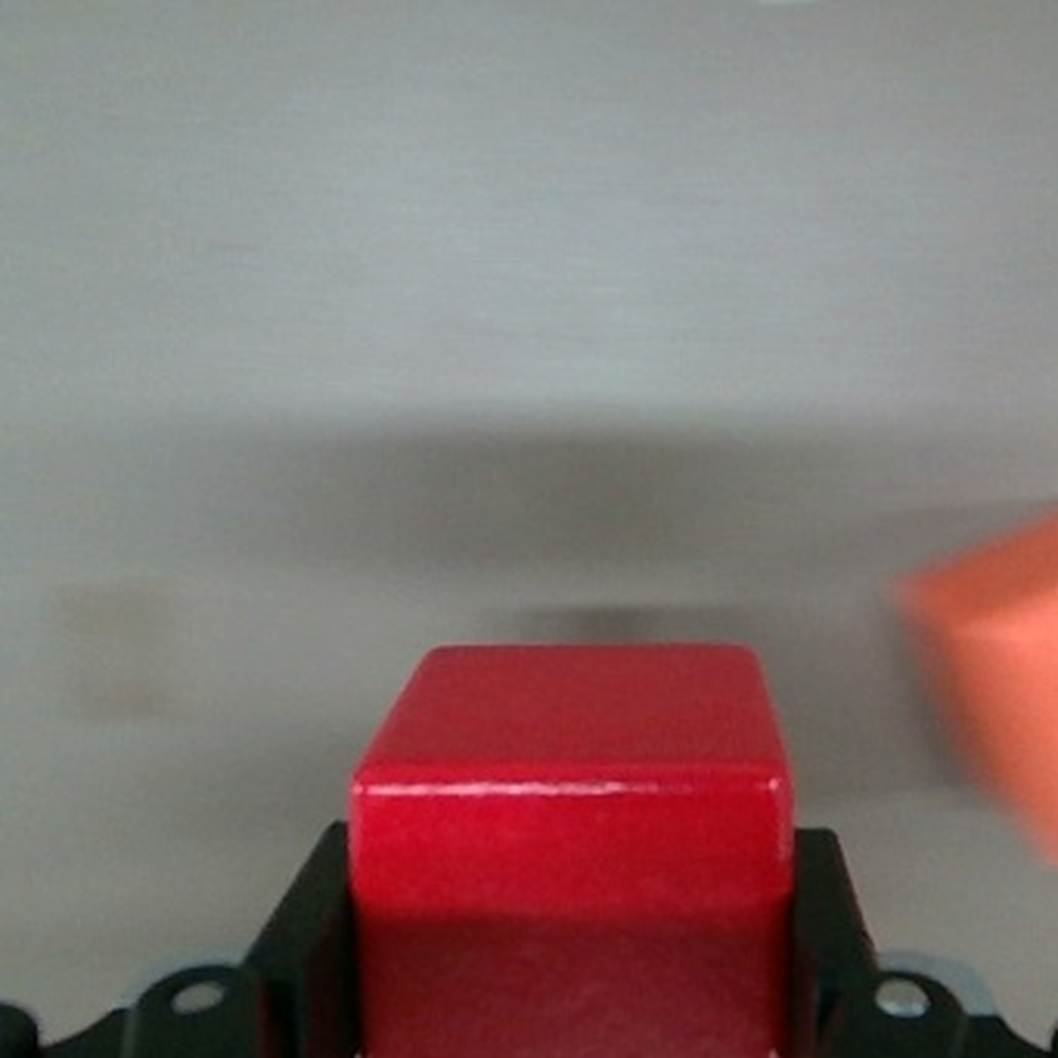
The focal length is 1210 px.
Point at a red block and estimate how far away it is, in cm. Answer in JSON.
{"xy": [569, 870], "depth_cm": 13.5}
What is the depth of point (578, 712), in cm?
15.3
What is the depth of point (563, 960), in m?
0.136
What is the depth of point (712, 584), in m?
0.257
